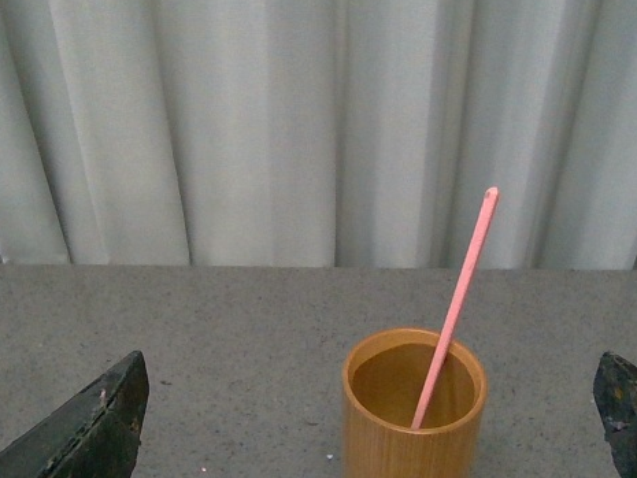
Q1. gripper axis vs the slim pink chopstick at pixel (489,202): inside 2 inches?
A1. No

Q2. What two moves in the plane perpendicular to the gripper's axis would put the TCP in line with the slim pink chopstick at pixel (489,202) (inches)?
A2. Right: 3.1 inches and down: 2.0 inches

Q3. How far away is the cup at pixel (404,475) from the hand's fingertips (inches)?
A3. Around 8.7 inches

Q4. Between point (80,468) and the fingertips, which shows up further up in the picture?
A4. The fingertips

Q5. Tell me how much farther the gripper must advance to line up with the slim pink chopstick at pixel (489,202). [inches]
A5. Around 6.8 inches

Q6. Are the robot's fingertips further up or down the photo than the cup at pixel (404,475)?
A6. Up

